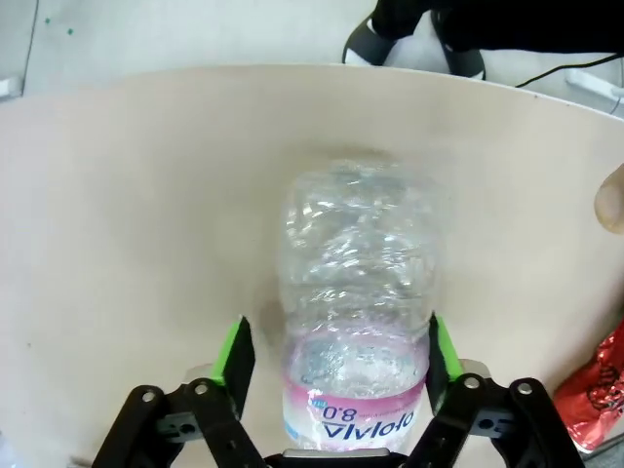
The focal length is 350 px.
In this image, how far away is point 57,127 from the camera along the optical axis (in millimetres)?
120

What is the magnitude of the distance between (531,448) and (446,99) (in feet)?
0.40

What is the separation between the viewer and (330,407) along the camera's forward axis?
11.0 cm

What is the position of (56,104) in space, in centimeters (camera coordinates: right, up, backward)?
(-11.3, 5.9, -11.7)

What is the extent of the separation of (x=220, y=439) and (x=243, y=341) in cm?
5.5

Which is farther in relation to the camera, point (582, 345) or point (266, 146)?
point (582, 345)

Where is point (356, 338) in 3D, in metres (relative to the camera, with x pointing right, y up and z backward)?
(0.014, -0.033, -0.113)

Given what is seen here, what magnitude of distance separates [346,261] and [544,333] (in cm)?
13.3

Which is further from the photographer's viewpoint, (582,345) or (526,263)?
(582,345)

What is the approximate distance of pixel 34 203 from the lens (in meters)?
0.13

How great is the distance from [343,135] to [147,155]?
7.7 centimetres

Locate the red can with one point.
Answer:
(595, 404)

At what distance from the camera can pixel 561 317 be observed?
15.9 cm

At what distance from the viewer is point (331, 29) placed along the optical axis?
0.80 m

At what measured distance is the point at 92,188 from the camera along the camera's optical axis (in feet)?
0.43

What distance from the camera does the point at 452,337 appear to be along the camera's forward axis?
0.524ft

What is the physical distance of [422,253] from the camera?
12.1cm

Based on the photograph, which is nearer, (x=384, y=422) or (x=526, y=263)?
(x=384, y=422)

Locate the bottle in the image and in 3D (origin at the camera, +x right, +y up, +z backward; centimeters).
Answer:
(356, 253), at (1.4, -0.5, -11.8)
